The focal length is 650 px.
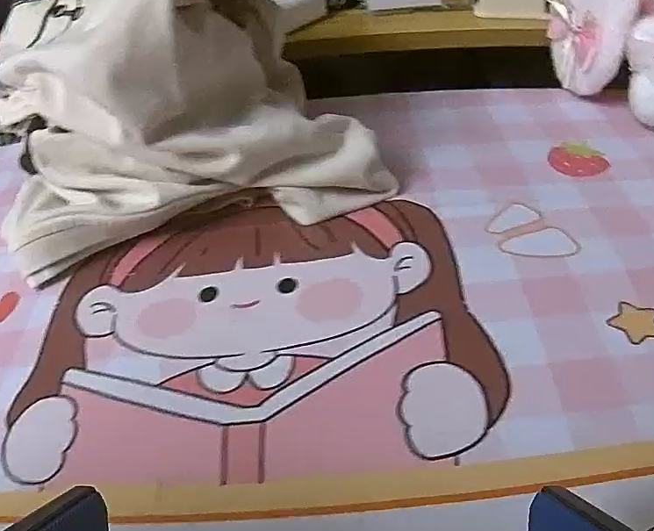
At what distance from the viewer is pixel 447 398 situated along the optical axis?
232mm

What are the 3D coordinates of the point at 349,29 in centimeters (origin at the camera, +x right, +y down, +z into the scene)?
(1.7, -17.5, 46.5)

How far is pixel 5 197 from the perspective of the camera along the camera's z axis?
0.406 metres

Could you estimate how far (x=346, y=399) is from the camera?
23.6cm

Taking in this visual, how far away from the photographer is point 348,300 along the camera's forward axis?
281 mm

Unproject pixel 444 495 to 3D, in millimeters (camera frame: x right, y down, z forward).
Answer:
(38, 73, 198)

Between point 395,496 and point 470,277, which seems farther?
point 470,277

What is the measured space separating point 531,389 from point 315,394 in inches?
3.17

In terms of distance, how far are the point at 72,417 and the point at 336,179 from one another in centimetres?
17.0

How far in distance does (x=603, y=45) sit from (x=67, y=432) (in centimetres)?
37.1

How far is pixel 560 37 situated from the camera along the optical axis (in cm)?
41.3

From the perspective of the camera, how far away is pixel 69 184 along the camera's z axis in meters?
0.320

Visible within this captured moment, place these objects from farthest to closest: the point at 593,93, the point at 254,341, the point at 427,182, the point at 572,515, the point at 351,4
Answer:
the point at 351,4 > the point at 593,93 > the point at 427,182 > the point at 254,341 > the point at 572,515

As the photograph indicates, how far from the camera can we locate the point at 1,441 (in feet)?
0.772

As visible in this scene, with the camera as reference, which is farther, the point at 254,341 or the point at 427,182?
the point at 427,182

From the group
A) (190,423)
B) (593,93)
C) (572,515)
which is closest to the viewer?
(572,515)

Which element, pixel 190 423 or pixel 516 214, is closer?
pixel 190 423

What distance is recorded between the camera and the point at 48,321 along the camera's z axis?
11.51 inches

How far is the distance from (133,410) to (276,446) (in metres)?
0.061

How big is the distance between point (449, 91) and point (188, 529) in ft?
1.149

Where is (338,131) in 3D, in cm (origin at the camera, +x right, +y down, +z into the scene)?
(0.6, -6.9, 33.2)

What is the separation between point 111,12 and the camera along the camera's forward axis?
0.264 metres

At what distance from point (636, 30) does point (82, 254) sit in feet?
1.152
